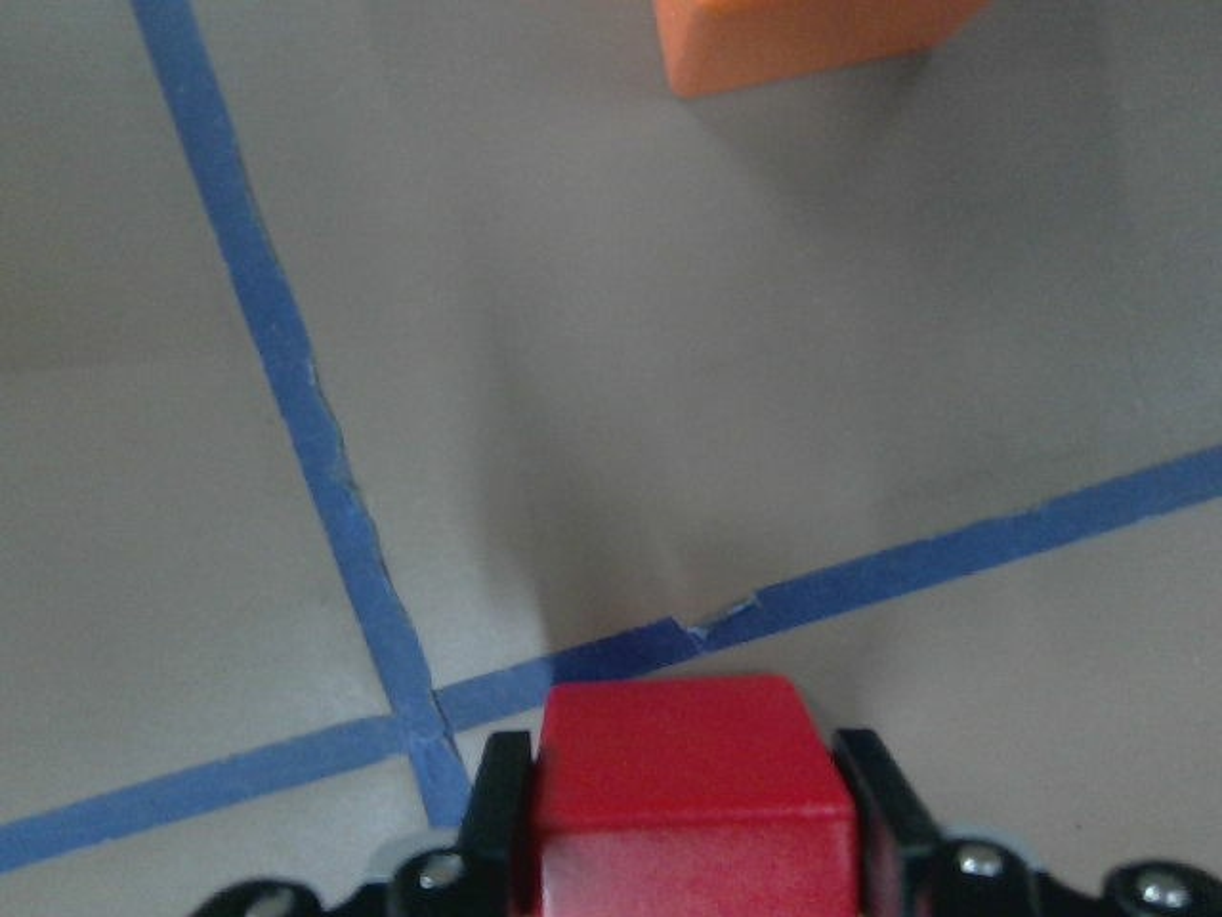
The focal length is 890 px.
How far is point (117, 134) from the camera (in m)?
0.160
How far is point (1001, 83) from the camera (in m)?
0.159
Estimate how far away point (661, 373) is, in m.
0.167
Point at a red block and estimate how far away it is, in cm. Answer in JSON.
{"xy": [694, 797], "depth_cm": 13.1}
